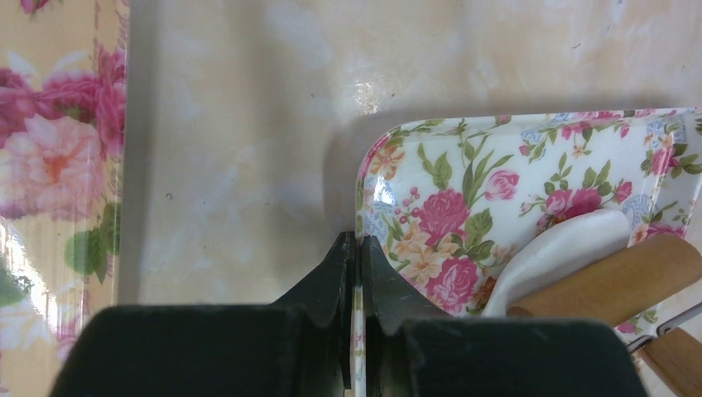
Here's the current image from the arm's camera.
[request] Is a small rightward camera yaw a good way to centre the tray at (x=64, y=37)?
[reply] No
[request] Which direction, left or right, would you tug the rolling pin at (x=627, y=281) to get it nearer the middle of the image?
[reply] Left
